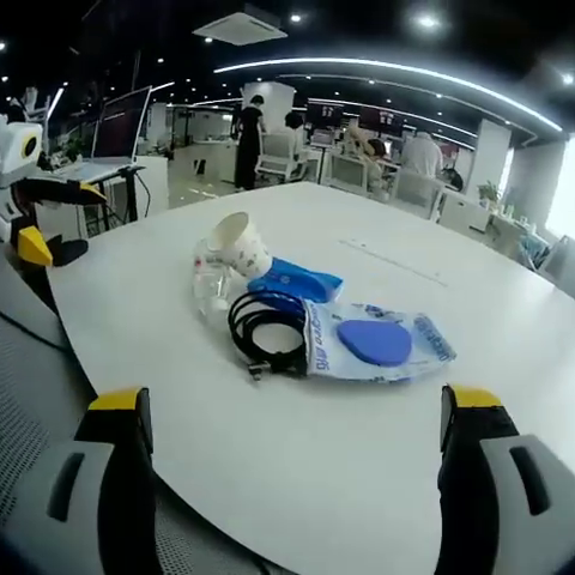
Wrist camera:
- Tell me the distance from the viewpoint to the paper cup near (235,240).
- 328 mm
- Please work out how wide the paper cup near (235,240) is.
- 61 mm
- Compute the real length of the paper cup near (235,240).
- 97 mm
